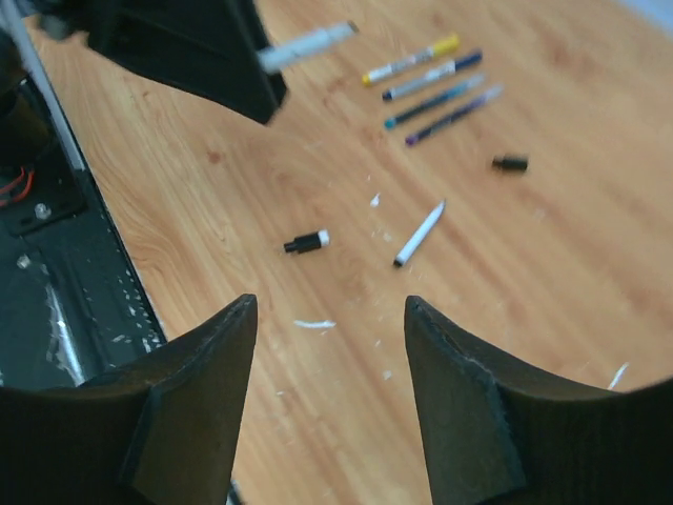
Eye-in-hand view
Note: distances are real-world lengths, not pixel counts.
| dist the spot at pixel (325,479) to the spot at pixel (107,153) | 37.9 cm |
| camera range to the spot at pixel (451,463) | 9.0 cm |
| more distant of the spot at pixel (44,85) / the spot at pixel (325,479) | The spot at pixel (44,85) |
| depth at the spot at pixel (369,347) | 33.7 cm |
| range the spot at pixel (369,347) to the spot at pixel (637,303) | 24.1 cm |
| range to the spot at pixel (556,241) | 38.4 cm |
